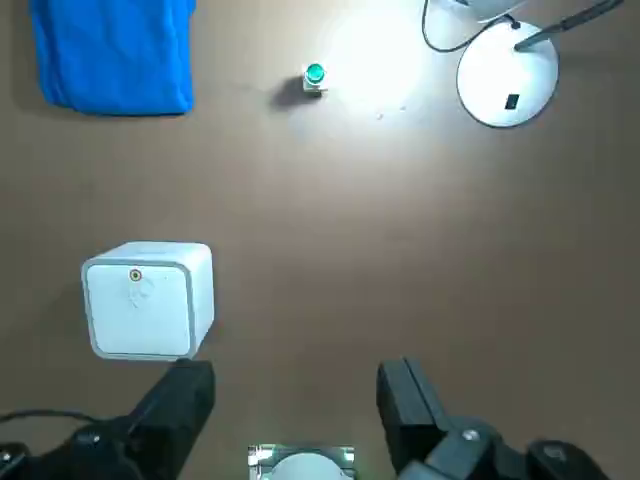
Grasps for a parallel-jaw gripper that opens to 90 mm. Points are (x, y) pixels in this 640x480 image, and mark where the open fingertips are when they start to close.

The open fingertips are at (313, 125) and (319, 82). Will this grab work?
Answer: No

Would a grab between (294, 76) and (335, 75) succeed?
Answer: Yes

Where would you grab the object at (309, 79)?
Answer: [[296, 79], [334, 79]]

